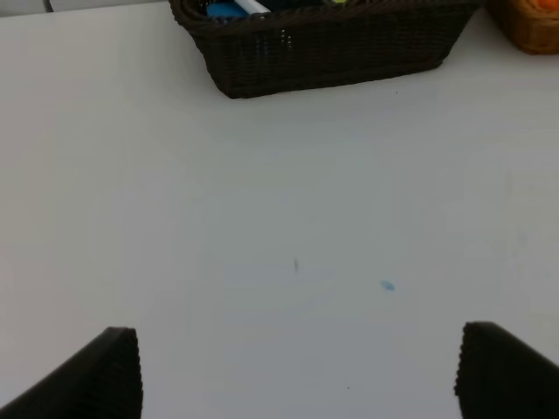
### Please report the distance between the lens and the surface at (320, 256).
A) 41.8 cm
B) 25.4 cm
A) 41.8 cm

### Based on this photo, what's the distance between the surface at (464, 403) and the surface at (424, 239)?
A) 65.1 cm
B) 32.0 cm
B) 32.0 cm

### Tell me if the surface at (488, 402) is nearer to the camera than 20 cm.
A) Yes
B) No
A) Yes

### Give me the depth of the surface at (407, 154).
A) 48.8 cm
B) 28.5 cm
A) 48.8 cm

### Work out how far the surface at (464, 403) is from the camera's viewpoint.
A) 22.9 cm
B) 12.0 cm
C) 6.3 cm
B) 12.0 cm

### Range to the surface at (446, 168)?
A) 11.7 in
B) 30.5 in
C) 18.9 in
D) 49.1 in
C) 18.9 in

